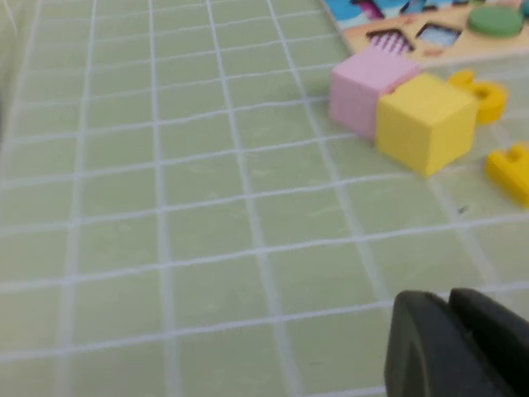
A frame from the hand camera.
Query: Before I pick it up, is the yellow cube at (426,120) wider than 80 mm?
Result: nope
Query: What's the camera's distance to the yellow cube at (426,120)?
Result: ~331 mm
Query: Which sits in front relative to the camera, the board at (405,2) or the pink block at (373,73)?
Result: the pink block
